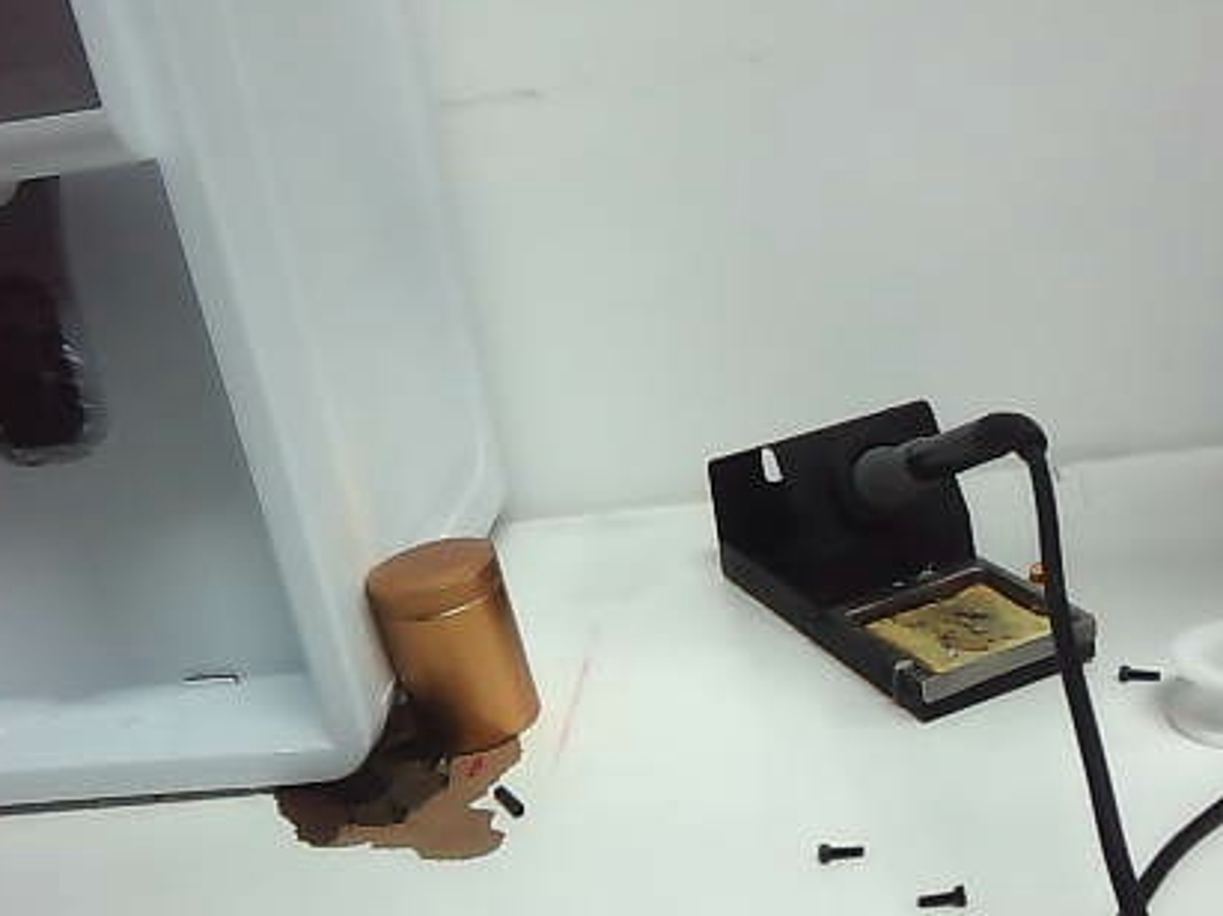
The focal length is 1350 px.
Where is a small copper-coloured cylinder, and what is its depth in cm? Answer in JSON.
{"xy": [456, 643], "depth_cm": 47.1}
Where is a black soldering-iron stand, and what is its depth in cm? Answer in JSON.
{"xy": [903, 557], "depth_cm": 53.5}
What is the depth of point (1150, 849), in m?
0.398
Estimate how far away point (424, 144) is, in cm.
58.4
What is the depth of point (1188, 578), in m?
0.534
